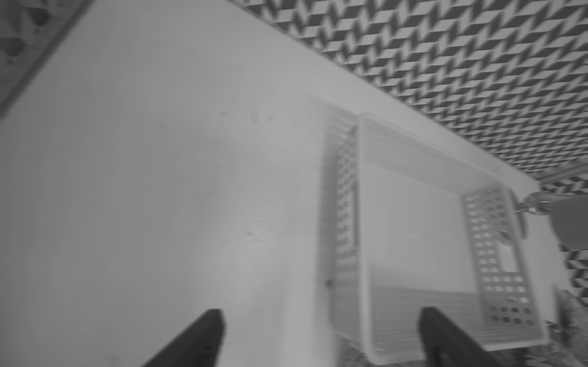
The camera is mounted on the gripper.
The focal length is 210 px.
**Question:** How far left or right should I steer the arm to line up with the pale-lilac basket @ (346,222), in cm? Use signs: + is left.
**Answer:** -5

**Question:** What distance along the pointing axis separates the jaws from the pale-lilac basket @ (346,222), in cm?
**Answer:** 15

